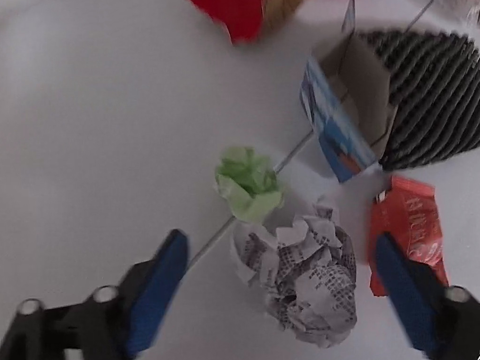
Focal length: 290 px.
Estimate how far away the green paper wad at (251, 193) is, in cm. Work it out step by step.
Actual span ~ 3.9 cm
Endpoints: (231, 147), (264, 221)
Span in pixels = sqrt((264 - 231)**2 + (221 - 147)**2) = 81 px
Distance from the camera = focal length * actual span / span in pixels = 290 * 3.9 / 81 = 14.0 cm
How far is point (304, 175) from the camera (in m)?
0.162
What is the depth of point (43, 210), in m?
0.134
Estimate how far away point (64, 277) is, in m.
0.128
